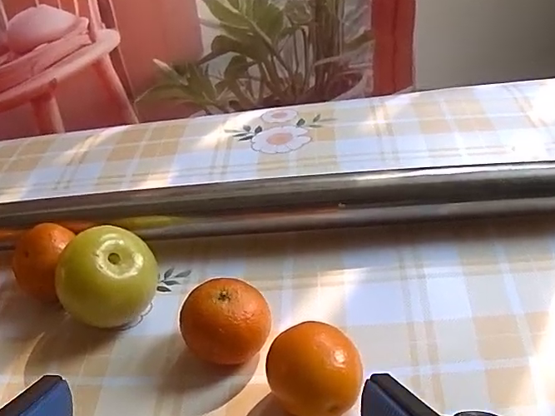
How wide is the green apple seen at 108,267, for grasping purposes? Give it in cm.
4.6 cm
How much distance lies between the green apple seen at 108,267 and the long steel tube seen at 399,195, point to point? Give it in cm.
14.3 cm
